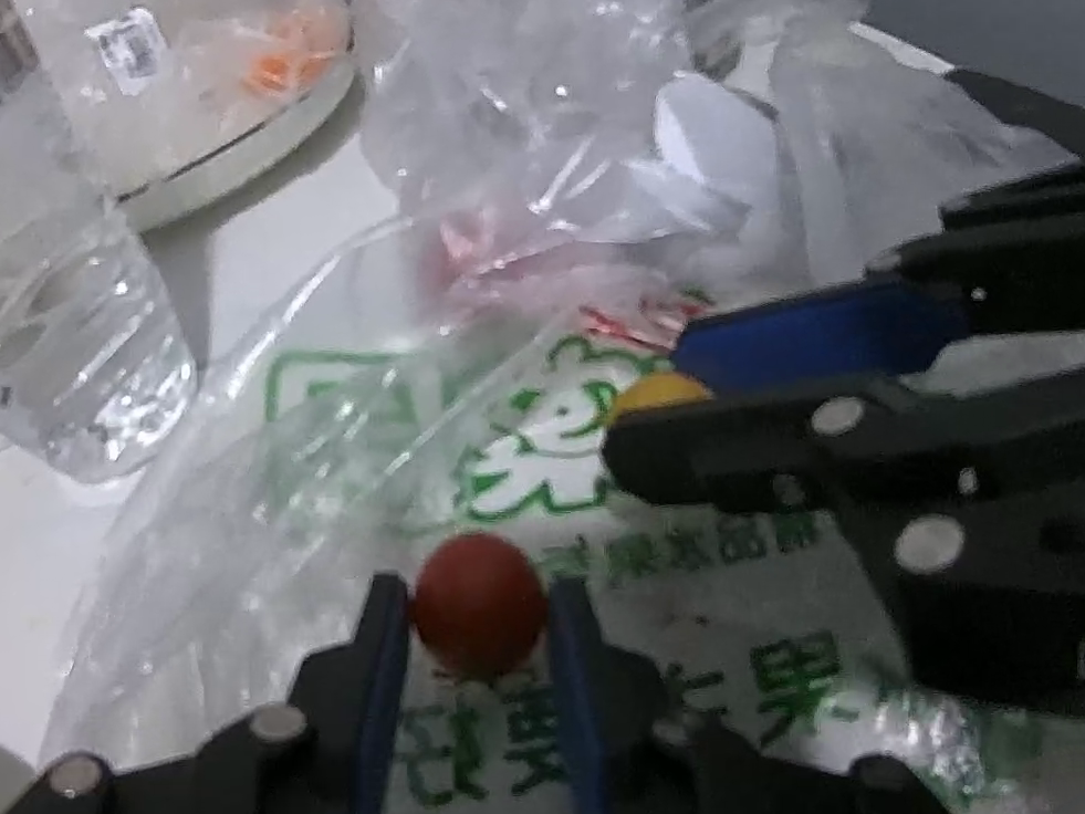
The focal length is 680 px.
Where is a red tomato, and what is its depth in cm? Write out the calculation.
Position in the image: (480, 601)
Endpoints: (430, 557), (528, 655)
Span in pixels = √((528 - 430)² + (655 - 557)²) = 139 px
Actual span ≈ 2.5 cm
Depth = focal length · actual span / span in pixels = 680 · 2.5 / 139 = 12.2 cm
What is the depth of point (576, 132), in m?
0.150
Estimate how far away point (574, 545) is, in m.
0.147
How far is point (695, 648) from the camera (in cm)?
12.9
